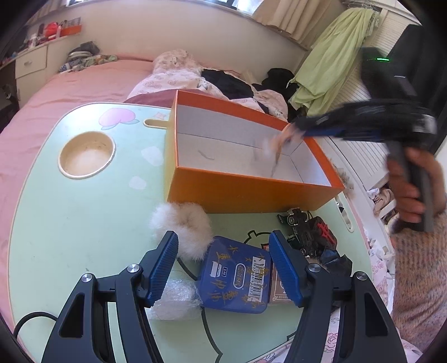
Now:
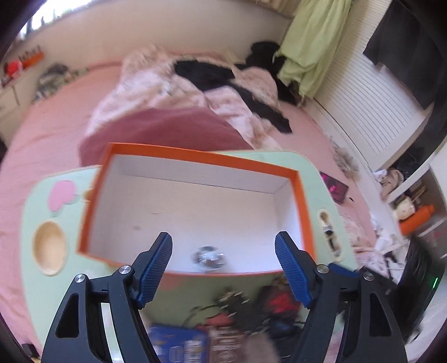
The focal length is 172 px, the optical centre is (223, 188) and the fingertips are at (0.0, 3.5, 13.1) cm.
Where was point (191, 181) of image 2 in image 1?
[232, 141]
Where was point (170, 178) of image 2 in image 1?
[215, 137]
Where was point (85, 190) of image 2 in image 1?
[146, 119]
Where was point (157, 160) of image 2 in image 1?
[214, 116]
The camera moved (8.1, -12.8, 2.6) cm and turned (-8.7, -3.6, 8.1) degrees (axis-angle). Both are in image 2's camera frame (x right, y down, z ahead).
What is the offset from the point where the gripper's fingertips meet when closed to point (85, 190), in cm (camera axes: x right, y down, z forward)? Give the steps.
Match in image 1: (146, 119)
Lens distortion: too large to triangulate
Depth ≈ 18.6 cm
Right of the camera ≈ -19.8 cm
Down from the camera ≈ 0.3 cm
Offset = (right, down, depth) − fingertips = (-19.8, 0.3, 18.6) − (0.0, 3.5, 13.1) = (-19.8, -3.2, 5.5) cm
Would closing now pinch that exact spot? no
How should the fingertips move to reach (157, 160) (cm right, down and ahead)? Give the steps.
Match in image 1: (214, 116)
Lens distortion: too large to triangulate
Depth ≈ 20.6 cm
Right of the camera ≈ -8.4 cm
Down from the camera ≈ -3.7 cm
Offset = (right, down, depth) − fingertips = (-8.4, -3.7, 20.6) − (0.0, 3.5, 13.1) = (-8.4, -7.2, 7.5) cm
Would closing now pinch that exact spot? no
